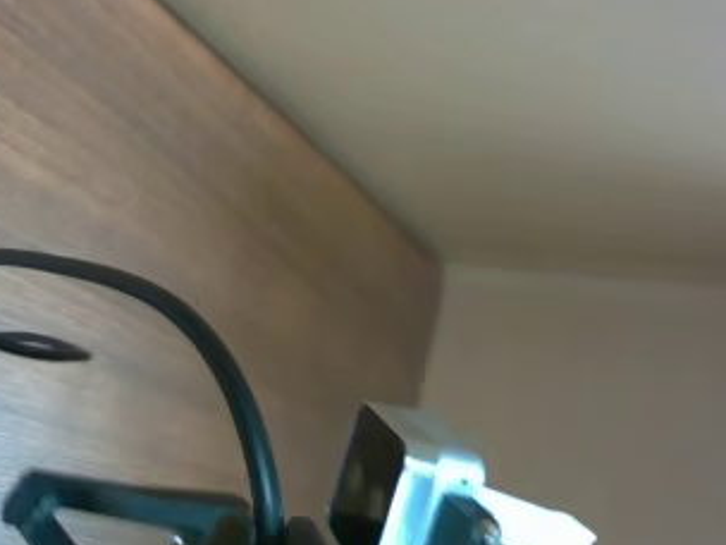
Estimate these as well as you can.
Distance of the surface at 261,254 from the lens, in centimeters? 73.8cm
In terms of depth, which comes first from the camera: the surface at 459,347 or the surface at 127,464? The surface at 127,464
Quick one: depth of the surface at 400,199, in centimeters? 92.0cm
What's the range from the camera to the surface at 488,340, in centimeters? 105.3cm
What's the depth of the surface at 376,245 in this frame, in centimeters? 92.7cm
Using depth, how far is the surface at 488,340 from the surface at 705,39, in centimeters? 56.8cm
Find the depth of the surface at 705,39. I need it in centimeters. 54.6cm
